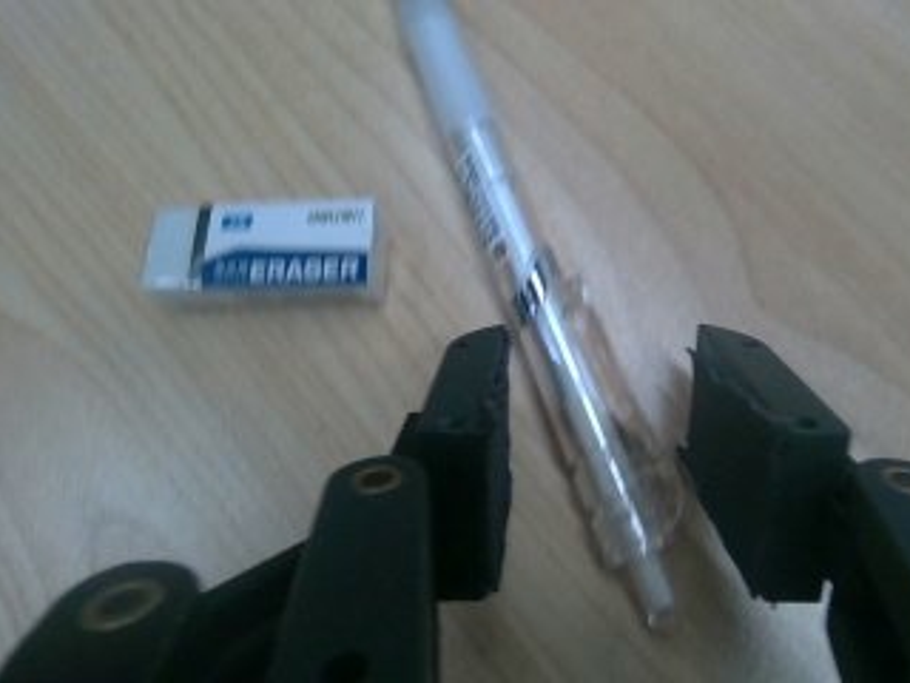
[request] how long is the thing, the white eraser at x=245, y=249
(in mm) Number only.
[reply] 44
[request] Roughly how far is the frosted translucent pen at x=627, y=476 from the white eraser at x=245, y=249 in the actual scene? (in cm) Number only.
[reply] 8.1
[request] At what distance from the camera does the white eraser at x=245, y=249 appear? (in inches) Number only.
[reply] 4.5
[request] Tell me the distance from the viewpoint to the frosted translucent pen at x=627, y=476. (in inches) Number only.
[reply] 4.3
